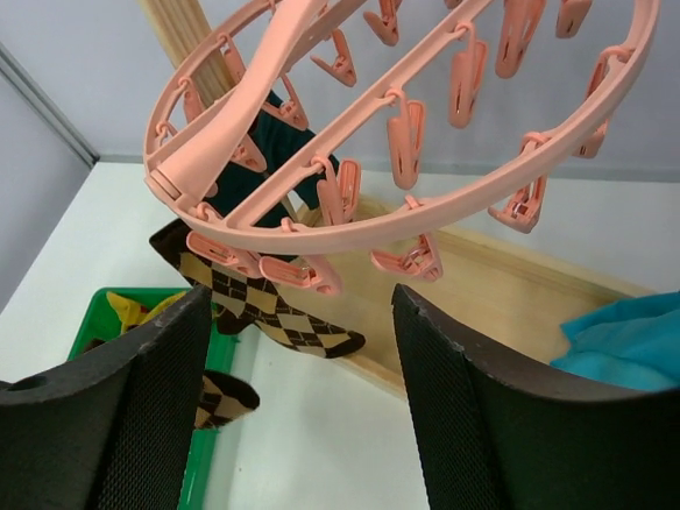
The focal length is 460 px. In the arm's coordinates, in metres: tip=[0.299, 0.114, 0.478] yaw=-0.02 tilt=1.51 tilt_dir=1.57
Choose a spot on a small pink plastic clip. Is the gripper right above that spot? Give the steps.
Small pink plastic clip: at (406, 128)
Going straight down, the gripper lands at: (406, 487)
Error right in the image ≈ 0.048 m
Error up in the image ≈ 0.145 m
Image right, in the arm's axes = (cos(yaw), sin(yaw)) = (cos(-0.02), sin(-0.02)) = (1.000, -0.020)
Image up, in the arm's axes = (-sin(yaw), cos(yaw)) = (0.020, 1.000)
Move = error right · image right + error up · image up = 0.048 · (1.000, -0.020) + 0.145 · (0.020, 1.000) = (0.051, 0.144) m
Target = tip + move = (0.299, 0.114) + (0.051, 0.144) = (0.350, 0.258) m
Length of the move = √(0.051² + 0.144²) = 0.153 m
Lined up (within 0.02 m)? 0.153 ≥ 0.02, so no
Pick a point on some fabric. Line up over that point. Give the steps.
Fabric: at (252, 300)
Going straight down, the gripper lands at: (406, 487)
Error right in the image ≈ -0.115 m
Error up in the image ≈ 0.138 m
Image right, in the arm's axes = (cos(yaw), sin(yaw)) = (cos(-0.02), sin(-0.02)) = (1.000, -0.020)
Image up, in the arm's axes = (-sin(yaw), cos(yaw)) = (0.020, 1.000)
Move = error right · image right + error up · image up = -0.115 · (1.000, -0.020) + 0.138 · (0.020, 1.000) = (-0.112, 0.140) m
Target = tip + move = (0.299, 0.114) + (-0.112, 0.140) = (0.187, 0.254) m
Length of the move = √((-0.112)² + 0.140²) = 0.179 m
Lined up before the move (within 0.02 m)? 0.179 ≥ 0.02, so no
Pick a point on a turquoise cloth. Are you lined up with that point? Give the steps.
Turquoise cloth: at (627, 341)
Going straight down, the gripper lands at: (406, 487)
Error right in the image ≈ 0.160 m
Error up in the image ≈ 0.038 m
Image right, in the arm's axes = (cos(yaw), sin(yaw)) = (cos(-0.02), sin(-0.02)) = (1.000, -0.020)
Image up, in the arm's axes = (-sin(yaw), cos(yaw)) = (0.020, 1.000)
Move = error right · image right + error up · image up = 0.160 · (1.000, -0.020) + 0.038 · (0.020, 1.000) = (0.161, 0.035) m
Target = tip + move = (0.299, 0.114) + (0.161, 0.035) = (0.460, 0.149) m
Length of the move = √(0.161² + 0.035²) = 0.165 m
Lined up (within 0.02 m)? 0.165 ≥ 0.02, so no
